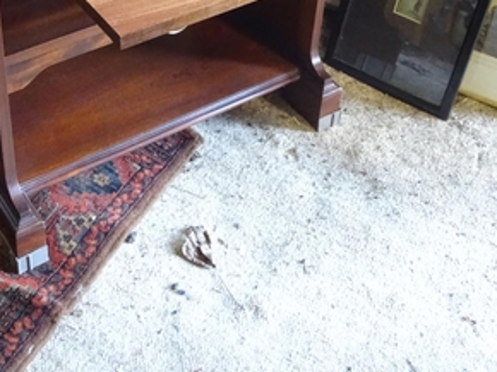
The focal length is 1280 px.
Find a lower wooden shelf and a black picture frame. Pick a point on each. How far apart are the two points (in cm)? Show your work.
Lower wooden shelf: pixel (134, 96), depth ≈ 200.4 cm
Black picture frame: pixel (425, 0), depth ≈ 214.4 cm
Difference across the image ≈ 50.5 cm
Depth difference = 214.4 − 200.4 = 14.0 cm
Distance = √(difference across the image² + depth difference²) = √(50.5² + 14.0²) = 52.4 cm
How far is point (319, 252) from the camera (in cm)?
190.5
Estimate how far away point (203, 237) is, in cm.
191.2
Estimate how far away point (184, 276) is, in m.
1.856
